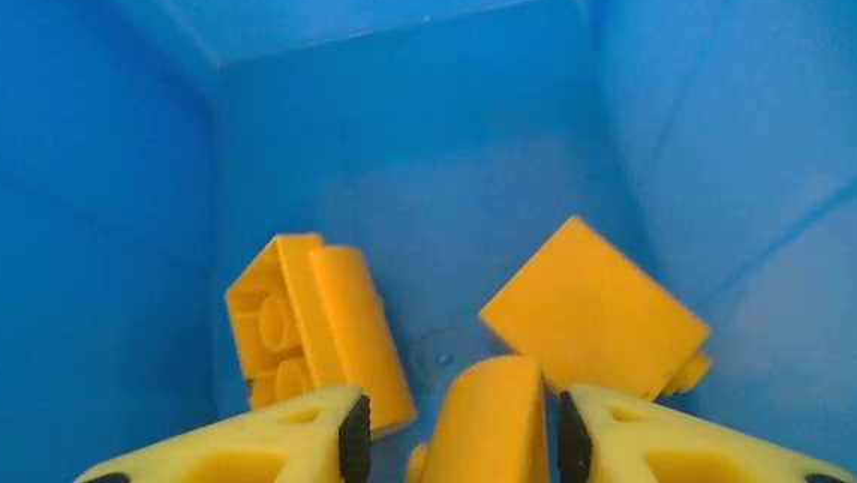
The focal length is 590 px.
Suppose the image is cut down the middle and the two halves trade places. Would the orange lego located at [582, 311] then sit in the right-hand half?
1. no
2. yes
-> 1
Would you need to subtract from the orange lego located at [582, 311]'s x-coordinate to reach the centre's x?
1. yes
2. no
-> 1
